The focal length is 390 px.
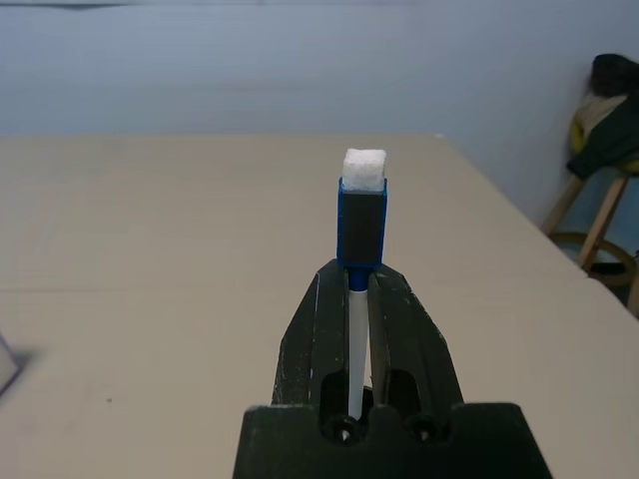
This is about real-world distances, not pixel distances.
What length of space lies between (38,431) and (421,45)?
1.311 meters

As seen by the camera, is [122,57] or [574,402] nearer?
[574,402]

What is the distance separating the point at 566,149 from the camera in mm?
1419

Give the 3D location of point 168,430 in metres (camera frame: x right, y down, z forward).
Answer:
(-0.115, 0.148, 0.298)

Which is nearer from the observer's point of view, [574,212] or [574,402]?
[574,402]

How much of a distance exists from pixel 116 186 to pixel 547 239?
0.706 metres

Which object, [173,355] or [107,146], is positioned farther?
[107,146]

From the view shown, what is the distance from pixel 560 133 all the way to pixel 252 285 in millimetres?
1390

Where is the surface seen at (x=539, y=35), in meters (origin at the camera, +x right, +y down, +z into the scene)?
(0.693, -0.634, 1.215)

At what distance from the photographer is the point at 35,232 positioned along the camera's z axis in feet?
1.813

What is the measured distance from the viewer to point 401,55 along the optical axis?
123.6 centimetres

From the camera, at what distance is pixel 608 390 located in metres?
0.335

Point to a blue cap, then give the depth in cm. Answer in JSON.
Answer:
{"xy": [361, 204], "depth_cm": 11.1}

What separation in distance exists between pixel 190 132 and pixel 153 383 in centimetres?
114.2

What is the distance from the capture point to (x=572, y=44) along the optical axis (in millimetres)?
1230

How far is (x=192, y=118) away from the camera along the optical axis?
1.304 m

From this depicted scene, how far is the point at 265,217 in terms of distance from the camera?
0.598 metres

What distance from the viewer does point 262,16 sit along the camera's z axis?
1.168 metres
